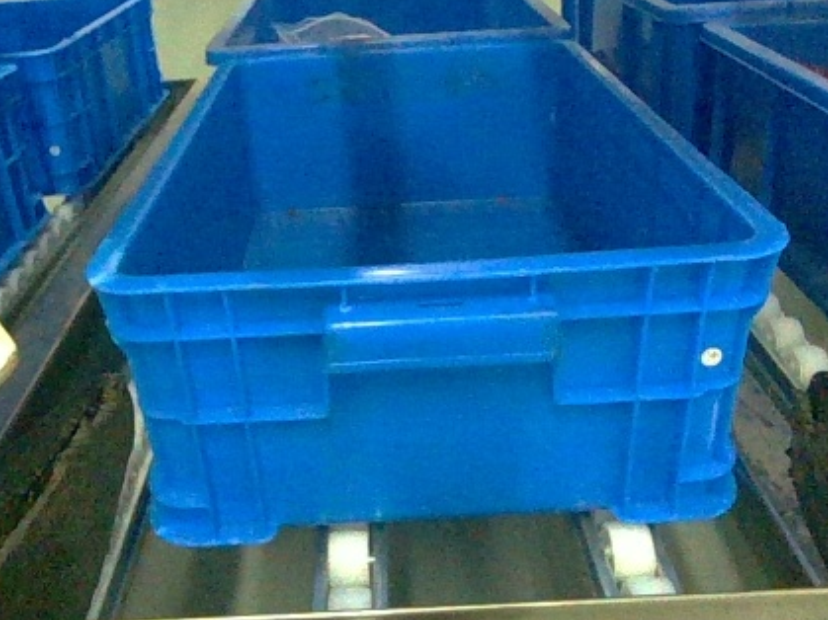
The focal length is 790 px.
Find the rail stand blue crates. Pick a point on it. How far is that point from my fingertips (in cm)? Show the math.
Where the fingertips would meet: pixel (438, 377), depth ≈ 10.1 cm
Rail stand blue crates: pixel (441, 281), depth ≈ 34.3 cm
Forward = object depth - fingertip depth = 34.3 - 10.1 = 24.2 cm
Right of the fingertips ≈ 2.3 cm
Down from the fingertips ≈ 1.3 cm
Distance = √(forward² + right² + down²) = √(24.2² + 2.3² + 1.3²) = 24.3 cm
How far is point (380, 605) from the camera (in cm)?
38.4
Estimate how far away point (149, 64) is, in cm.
112.2
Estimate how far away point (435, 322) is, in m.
0.34
